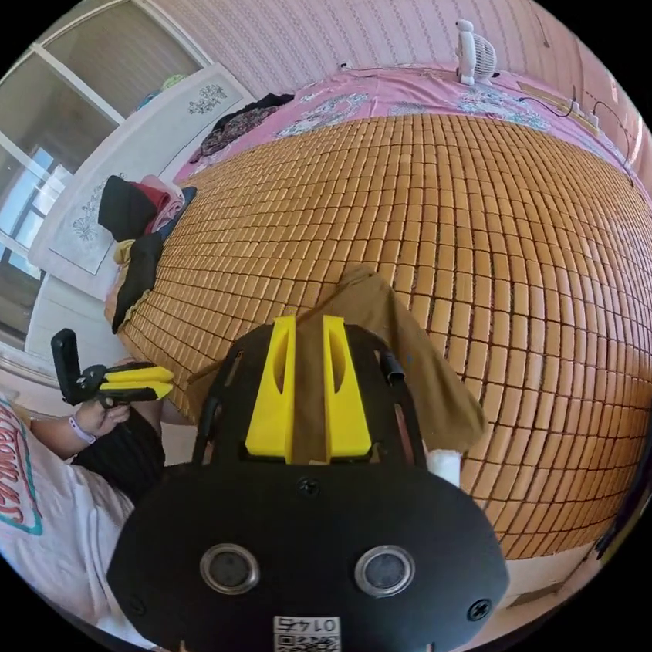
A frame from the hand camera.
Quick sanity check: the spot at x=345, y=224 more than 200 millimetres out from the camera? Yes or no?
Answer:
yes
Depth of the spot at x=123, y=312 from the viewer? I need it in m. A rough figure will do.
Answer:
0.53 metres
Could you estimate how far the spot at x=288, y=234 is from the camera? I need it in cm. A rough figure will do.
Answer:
39 centimetres
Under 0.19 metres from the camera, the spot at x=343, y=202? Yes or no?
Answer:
no
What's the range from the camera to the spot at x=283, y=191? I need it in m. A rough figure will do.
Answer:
0.45 metres
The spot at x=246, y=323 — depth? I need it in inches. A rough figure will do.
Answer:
14 inches
